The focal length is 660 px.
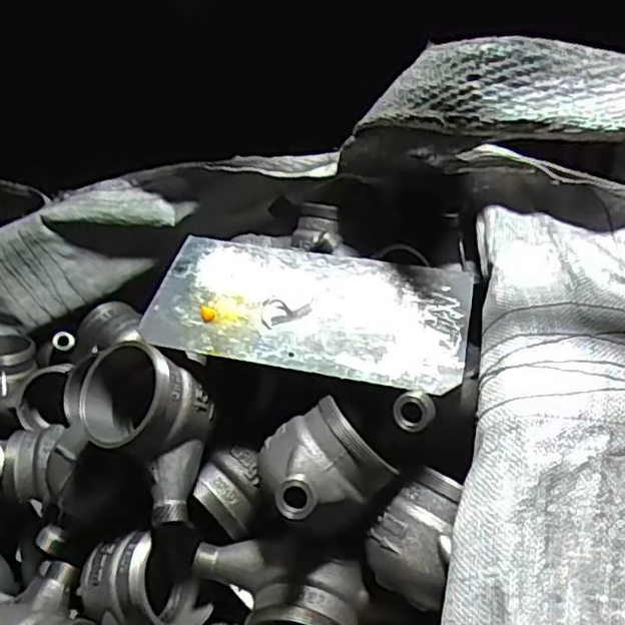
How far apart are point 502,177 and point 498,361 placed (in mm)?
220

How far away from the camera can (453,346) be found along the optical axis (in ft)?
1.580

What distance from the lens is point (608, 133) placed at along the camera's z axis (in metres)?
0.384

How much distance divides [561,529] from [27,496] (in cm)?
47.3

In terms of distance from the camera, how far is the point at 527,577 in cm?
36.4

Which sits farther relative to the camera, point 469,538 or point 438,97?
point 438,97

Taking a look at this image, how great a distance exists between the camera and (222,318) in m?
0.504

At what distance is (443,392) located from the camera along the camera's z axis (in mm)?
457

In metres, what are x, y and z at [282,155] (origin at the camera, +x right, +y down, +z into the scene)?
(-0.032, -0.168, 0.705)

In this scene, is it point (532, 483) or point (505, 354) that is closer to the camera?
point (532, 483)

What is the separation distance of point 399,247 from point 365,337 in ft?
0.406

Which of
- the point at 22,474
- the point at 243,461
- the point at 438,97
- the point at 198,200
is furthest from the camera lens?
the point at 198,200

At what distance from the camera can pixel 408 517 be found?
1.474ft

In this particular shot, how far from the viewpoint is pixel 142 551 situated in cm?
49.2

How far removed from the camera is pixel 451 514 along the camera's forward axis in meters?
0.443

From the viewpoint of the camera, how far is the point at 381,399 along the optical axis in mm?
493

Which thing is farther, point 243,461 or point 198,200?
point 198,200

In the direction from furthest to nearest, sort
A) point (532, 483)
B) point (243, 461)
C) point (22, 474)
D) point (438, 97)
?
point (22, 474) > point (243, 461) > point (438, 97) > point (532, 483)

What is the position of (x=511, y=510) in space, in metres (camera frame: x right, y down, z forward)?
(0.115, 0.114, 0.379)

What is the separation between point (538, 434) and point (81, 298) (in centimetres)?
64.4

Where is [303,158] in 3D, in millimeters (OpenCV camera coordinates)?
(-8, -153, 656)

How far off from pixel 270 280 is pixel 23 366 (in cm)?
45.4

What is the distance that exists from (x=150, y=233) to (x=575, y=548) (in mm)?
596
